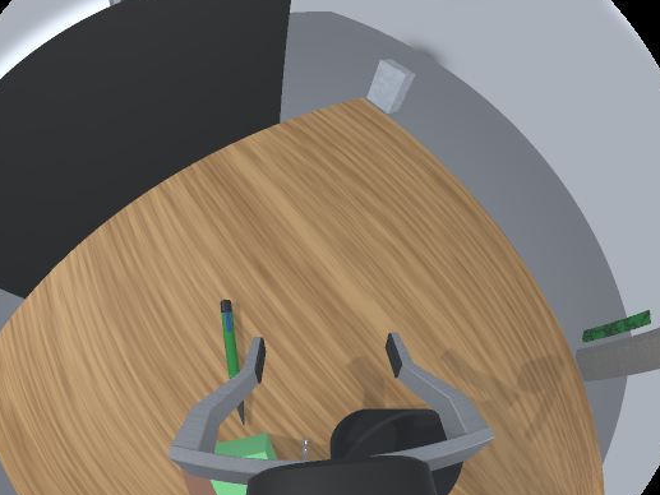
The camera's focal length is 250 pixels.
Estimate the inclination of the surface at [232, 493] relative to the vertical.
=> 90 degrees
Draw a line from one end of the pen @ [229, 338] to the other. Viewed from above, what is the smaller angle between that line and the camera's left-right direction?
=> 78 degrees
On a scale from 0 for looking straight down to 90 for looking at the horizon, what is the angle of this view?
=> 28 degrees
